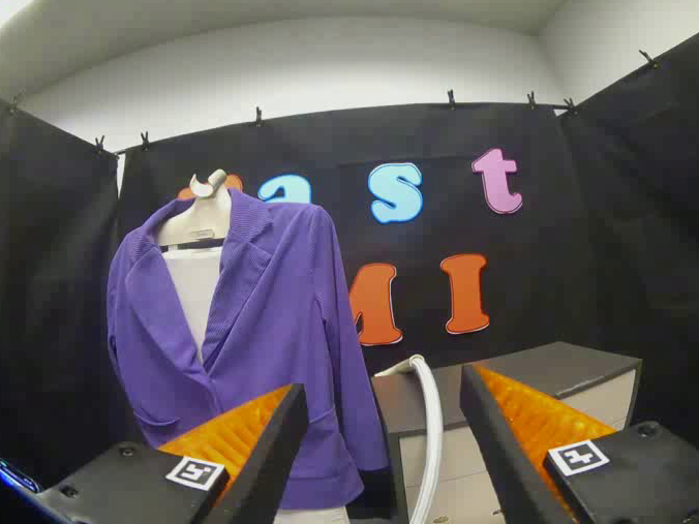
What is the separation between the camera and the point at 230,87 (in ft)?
5.666

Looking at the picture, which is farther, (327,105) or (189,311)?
(327,105)

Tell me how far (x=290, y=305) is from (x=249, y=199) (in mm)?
214

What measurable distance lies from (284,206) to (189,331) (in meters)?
0.276

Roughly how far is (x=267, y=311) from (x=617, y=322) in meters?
1.298

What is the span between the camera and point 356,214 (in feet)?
3.755

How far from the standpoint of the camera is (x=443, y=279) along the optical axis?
1.115 m

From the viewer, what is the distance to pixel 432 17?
180.5 centimetres

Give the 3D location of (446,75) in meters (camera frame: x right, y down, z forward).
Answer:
(0.575, -1.330, 1.747)

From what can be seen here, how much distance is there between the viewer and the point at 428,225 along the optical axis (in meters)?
1.132

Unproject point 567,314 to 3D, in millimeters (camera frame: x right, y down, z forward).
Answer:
(812, 240, 1075)

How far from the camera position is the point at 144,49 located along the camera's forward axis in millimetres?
1796

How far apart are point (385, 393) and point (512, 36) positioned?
2.804 metres

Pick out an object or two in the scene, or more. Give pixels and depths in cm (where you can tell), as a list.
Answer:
- purple jacket (270, 328): 47.5 cm
- mannequin (206, 208): 54.9 cm
- white hose (433, 441)
- cabinet (539, 379): 57.2 cm

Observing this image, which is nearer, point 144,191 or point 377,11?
point 144,191

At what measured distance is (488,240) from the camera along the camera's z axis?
1120mm

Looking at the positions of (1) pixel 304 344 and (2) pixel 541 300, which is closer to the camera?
(1) pixel 304 344

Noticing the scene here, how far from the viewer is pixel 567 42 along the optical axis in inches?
58.78
